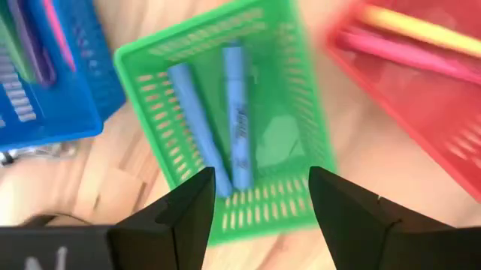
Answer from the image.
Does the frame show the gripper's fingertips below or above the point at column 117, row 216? Above.
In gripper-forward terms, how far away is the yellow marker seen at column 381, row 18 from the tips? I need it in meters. ~0.081 meters.
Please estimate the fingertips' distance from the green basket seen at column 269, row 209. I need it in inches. ~3.5 inches.
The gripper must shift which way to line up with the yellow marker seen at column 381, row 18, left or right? Right.
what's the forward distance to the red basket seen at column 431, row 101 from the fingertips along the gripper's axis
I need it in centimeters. ~9.0 centimeters.
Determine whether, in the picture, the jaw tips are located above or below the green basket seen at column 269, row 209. Above.
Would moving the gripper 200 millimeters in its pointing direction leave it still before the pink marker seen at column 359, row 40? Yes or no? No.
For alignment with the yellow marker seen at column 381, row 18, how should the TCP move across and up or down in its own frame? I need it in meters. Right by 0.082 meters / up by 0.075 meters.
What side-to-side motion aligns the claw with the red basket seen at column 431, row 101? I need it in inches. Right by 5.4 inches.
